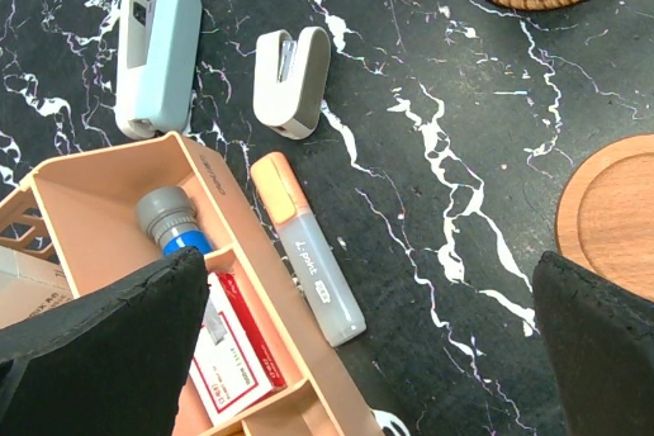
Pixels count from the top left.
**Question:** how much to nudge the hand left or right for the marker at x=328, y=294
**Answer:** I'd say 0.023m left.

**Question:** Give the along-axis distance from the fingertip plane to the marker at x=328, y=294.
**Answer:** 0.063m.

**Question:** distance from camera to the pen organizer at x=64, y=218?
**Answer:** Around 0.276m.

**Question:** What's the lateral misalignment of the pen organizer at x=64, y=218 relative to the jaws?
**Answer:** About 0.157m left.

